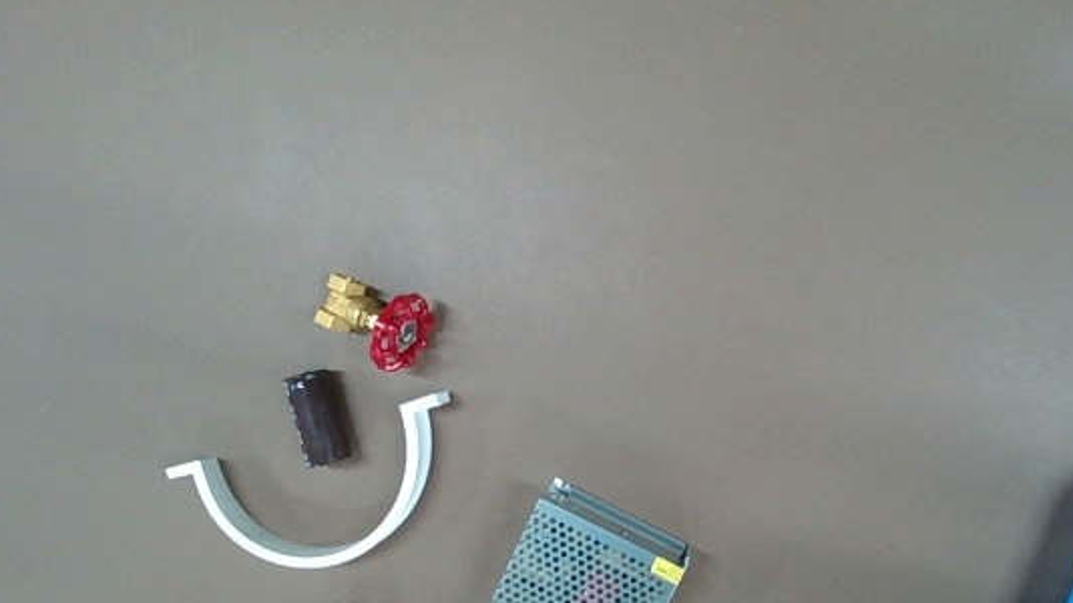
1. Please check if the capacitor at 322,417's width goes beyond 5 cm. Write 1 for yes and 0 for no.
0
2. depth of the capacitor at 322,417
50.3 cm
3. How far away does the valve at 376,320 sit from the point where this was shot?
47.0 cm
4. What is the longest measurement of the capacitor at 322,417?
6.2 cm
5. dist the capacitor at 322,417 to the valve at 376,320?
8.2 cm
